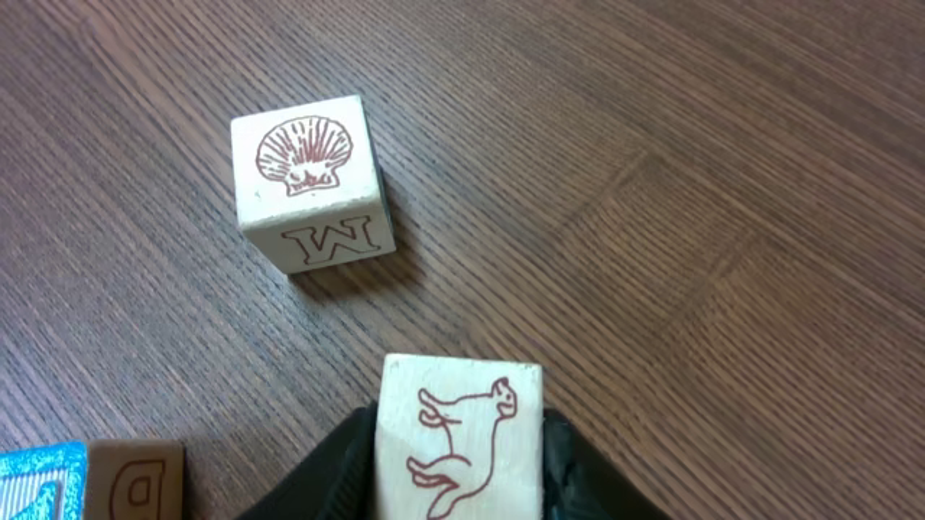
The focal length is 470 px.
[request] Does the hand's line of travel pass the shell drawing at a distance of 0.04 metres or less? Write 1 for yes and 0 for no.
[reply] 0
